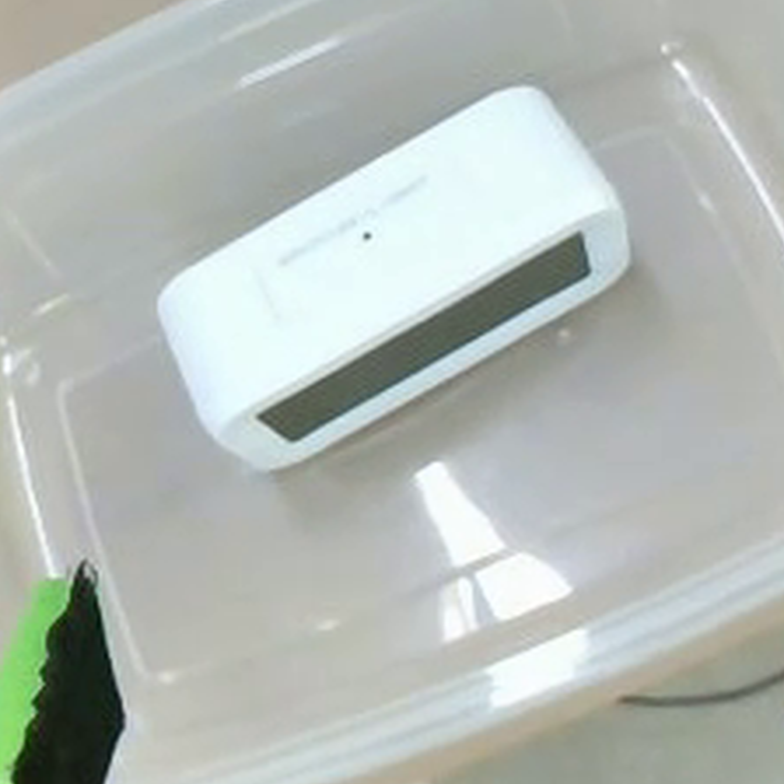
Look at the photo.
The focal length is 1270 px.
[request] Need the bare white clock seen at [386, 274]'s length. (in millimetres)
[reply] 133 mm
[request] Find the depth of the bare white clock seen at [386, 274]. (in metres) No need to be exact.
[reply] 0.35 m
